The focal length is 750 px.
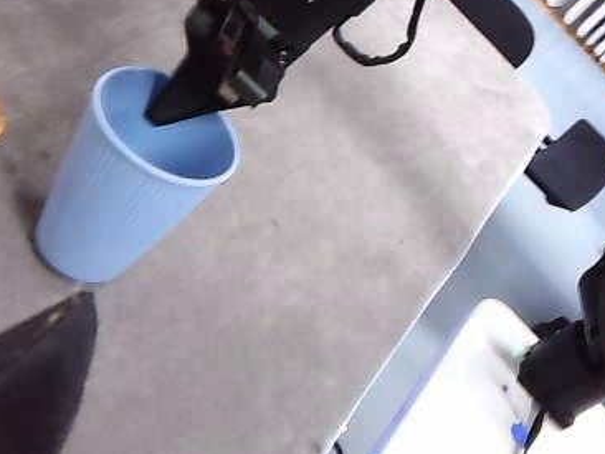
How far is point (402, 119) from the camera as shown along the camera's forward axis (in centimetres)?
72.6

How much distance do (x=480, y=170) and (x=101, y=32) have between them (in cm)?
38.7

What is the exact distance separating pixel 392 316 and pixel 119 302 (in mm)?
210

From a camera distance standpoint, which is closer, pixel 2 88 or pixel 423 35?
pixel 2 88

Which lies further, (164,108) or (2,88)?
(2,88)

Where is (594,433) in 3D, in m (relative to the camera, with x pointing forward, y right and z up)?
(0.611, 0.235, -0.166)

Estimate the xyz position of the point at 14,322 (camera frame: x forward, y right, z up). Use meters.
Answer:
(0.416, -0.152, -0.050)

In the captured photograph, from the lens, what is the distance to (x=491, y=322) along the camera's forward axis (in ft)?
2.09

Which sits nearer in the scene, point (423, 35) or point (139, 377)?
point (139, 377)

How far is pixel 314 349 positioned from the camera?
1.681 feet

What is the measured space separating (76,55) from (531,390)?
435 mm

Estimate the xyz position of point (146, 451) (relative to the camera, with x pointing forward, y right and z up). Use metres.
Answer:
(0.417, -0.082, -0.118)

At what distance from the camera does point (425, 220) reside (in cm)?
65.7

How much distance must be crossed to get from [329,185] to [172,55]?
0.540ft

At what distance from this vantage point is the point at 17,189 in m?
0.46

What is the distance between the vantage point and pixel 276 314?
513 mm

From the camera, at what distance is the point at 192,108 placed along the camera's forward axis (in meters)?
0.41

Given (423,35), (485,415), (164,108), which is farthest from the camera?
(423,35)

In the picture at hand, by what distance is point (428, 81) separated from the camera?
795mm

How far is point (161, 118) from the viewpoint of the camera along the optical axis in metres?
0.41

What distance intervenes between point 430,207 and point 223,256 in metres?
0.23

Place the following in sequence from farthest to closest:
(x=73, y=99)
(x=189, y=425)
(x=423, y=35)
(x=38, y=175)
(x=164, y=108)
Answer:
1. (x=423, y=35)
2. (x=73, y=99)
3. (x=38, y=175)
4. (x=189, y=425)
5. (x=164, y=108)

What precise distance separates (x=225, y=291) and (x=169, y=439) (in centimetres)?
10.6
